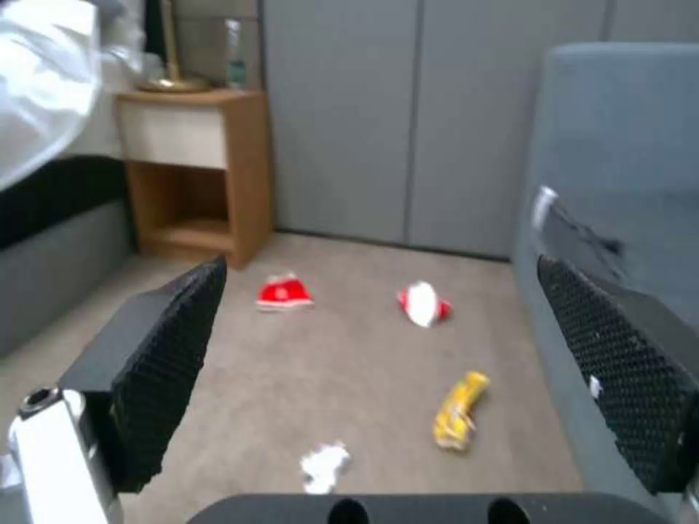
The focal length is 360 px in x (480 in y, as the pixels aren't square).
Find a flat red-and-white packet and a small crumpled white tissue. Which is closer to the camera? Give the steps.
Flat red-and-white packet: at (285, 295), depth ≈ 106.9 cm
Small crumpled white tissue: at (325, 465), depth ≈ 64.2 cm
Compare the depths: 64.2 < 106.9
Closer to the camera: small crumpled white tissue
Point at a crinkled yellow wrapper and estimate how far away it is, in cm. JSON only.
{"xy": [458, 421], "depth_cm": 70.8}
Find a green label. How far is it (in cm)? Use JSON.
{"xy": [234, 63], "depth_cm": 120.4}
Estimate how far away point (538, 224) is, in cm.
89.3
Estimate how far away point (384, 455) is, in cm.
66.9
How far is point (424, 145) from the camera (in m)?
1.277
